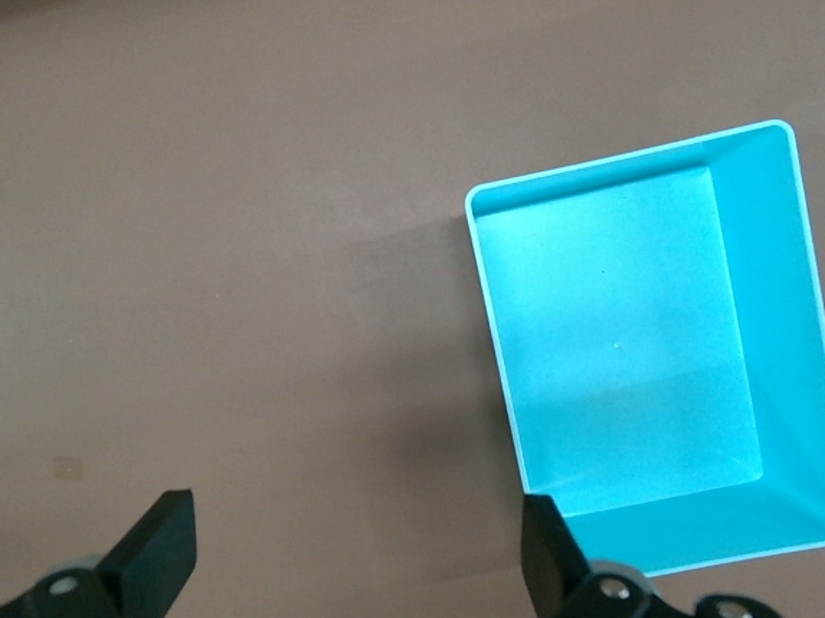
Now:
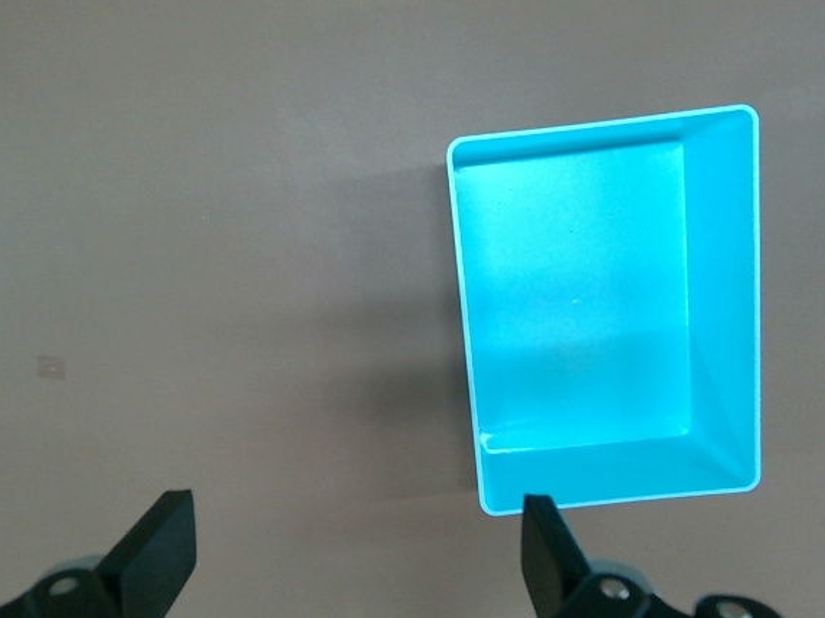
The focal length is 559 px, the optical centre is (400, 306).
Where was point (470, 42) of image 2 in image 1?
[474, 90]
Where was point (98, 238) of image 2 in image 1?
[111, 326]
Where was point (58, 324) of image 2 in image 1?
[74, 420]
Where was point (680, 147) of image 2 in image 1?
[707, 172]
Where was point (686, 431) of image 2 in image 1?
[758, 476]
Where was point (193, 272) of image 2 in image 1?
[210, 353]
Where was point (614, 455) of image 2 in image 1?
[682, 510]
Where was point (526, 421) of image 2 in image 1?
[579, 480]
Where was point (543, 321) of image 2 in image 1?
[585, 370]
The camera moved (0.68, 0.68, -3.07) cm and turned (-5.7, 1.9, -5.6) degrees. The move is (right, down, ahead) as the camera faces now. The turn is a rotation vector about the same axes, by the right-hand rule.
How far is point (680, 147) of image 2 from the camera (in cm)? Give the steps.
Same point in image 1: (707, 172)
Lens distortion: small
Without the rotation = (707, 172) rotated by (5.7, -1.9, 5.6) degrees = (705, 145)
Parallax in x = 705 − 680 = 25 px
Pixels from centre = 705 − 400 = 305 px
Depth = (focal length × move right − pixels from centre × move ahead) / parallax = (559 × 0.68 − 305 × (-3.07)) / 25 = (380.12 − (-936.35)) / 25 = 1316.47 / 25 = 52.7 cm
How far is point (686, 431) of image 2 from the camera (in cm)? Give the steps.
Same point in image 1: (758, 476)
Lens distortion: small
Without the rotation = (758, 476) rotated by (5.7, -1.9, 5.6) degrees = (709, 446)
Parallax in x = 709 − 686 = 23 px
Pixels from centre = 709 − 400 = 309 px
Depth = (focal length × move right − pixels from centre × move ahead) / parallax = (559 × 0.68 − 309 × (-3.07)) / 23 = (380.12 − (-948.63)) / 23 = 1328.75 / 23 = 57.8 cm
